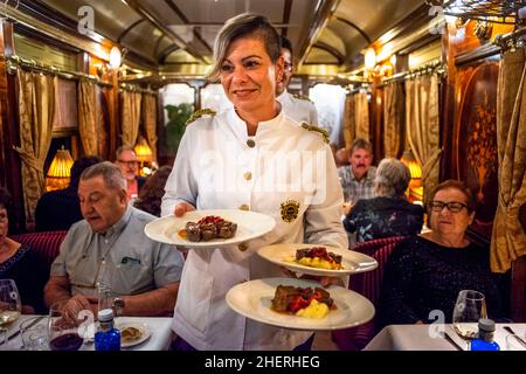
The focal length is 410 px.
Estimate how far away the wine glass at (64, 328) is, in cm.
79.2
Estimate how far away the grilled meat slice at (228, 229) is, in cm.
70.8
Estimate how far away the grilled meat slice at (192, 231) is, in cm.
69.3
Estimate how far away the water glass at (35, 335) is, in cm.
81.5
